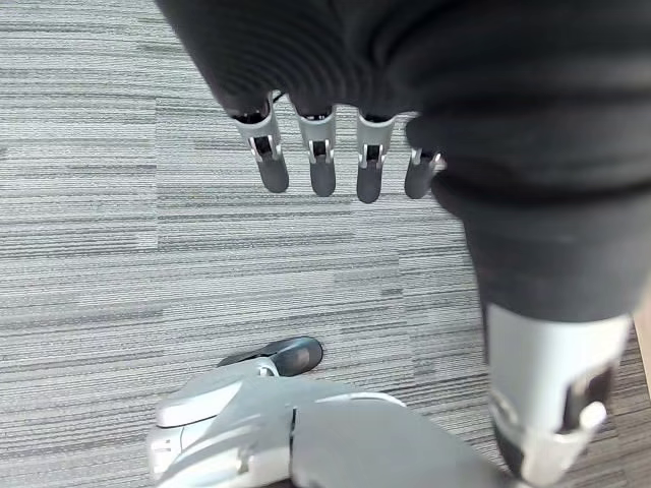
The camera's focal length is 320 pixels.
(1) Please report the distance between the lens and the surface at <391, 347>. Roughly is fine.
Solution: It's about 65 cm away.
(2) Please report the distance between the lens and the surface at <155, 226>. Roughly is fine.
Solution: It's about 61 cm away.
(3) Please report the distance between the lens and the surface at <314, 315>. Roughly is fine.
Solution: It's about 64 cm away.
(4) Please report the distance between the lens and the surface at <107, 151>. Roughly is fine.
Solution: It's about 62 cm away.
